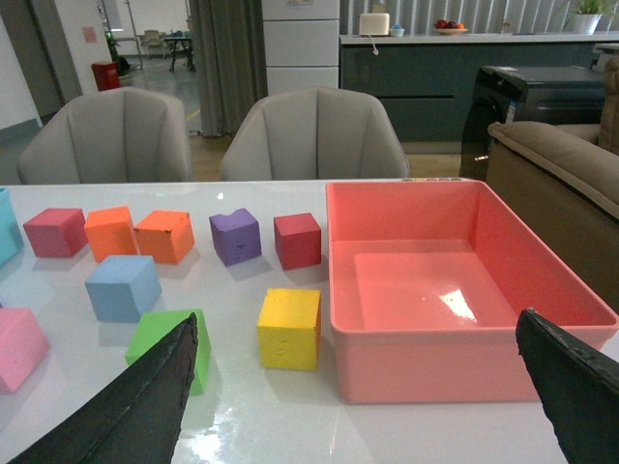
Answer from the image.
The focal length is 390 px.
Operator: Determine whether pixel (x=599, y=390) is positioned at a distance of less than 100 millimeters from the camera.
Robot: yep
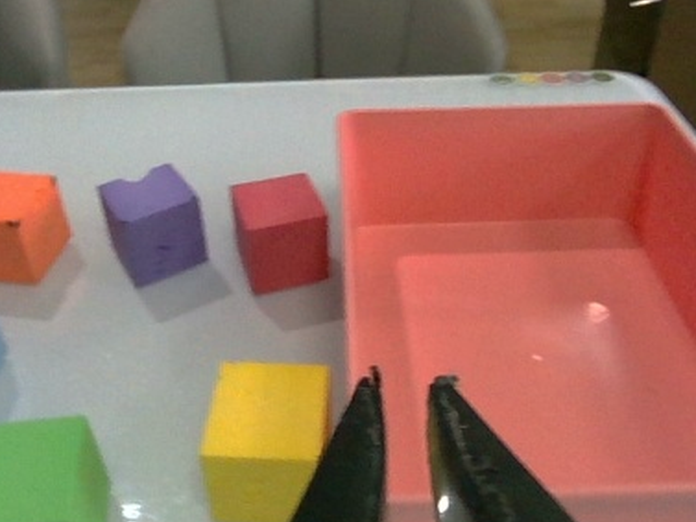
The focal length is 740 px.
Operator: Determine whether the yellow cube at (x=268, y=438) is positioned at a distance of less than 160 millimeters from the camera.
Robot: nope
